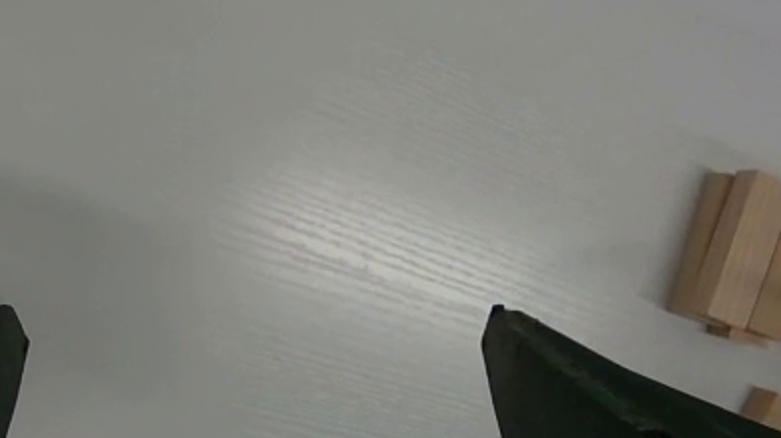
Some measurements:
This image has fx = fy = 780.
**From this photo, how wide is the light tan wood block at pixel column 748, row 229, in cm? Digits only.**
2.9

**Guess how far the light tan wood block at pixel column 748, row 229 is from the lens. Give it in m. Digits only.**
0.375

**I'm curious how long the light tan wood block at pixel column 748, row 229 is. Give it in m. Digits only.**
0.077

